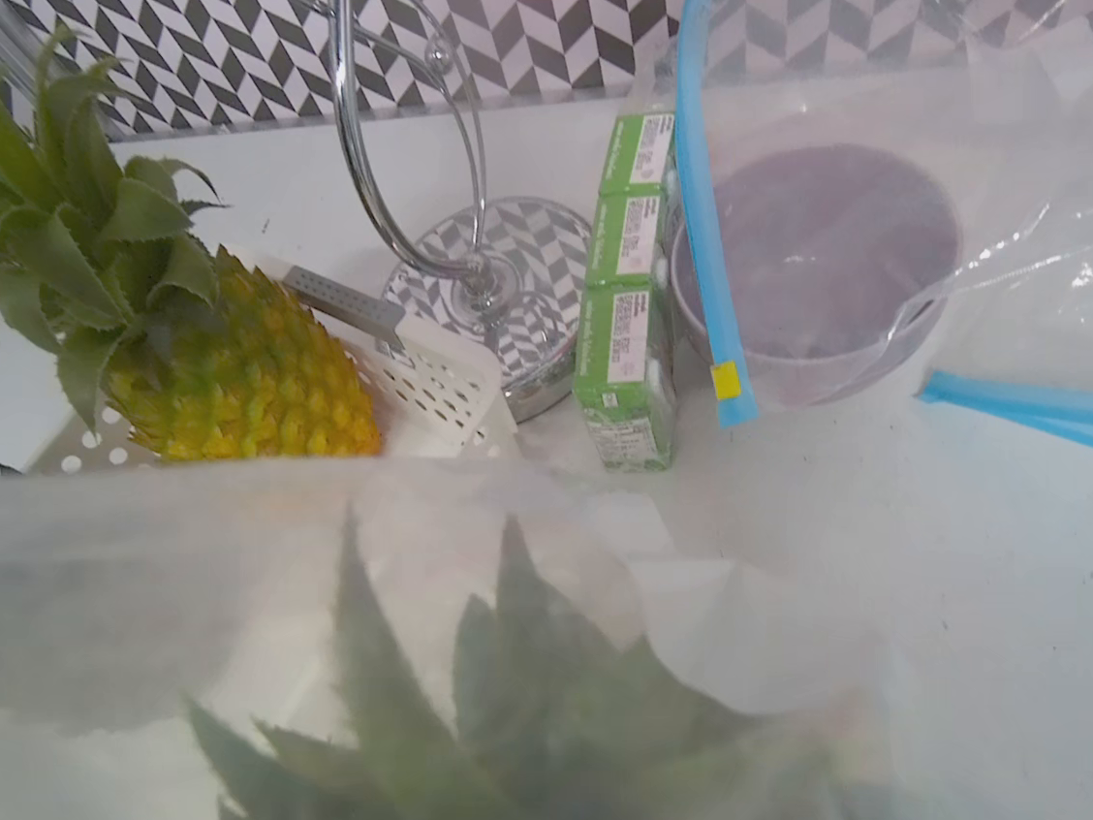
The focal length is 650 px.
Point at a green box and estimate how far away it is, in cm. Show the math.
Location: (619, 384)
Opposite edges: (618, 286), (628, 470)
Size in pixels = √((628 − 618)² + (470 − 286)²) = 184 px
Actual size ≈ 7.6 cm
Depth = focal length × actual size / size in pixels = 650 × 7.6 / 184 = 26.8 cm
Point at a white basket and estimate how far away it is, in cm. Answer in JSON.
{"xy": [432, 376], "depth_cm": 27.7}
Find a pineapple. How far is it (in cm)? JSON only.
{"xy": [173, 331], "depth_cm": 23.0}
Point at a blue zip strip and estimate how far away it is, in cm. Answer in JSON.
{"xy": [749, 400], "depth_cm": 26.7}
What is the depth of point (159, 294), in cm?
22.4
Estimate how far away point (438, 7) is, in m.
0.460
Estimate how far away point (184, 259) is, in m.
0.221
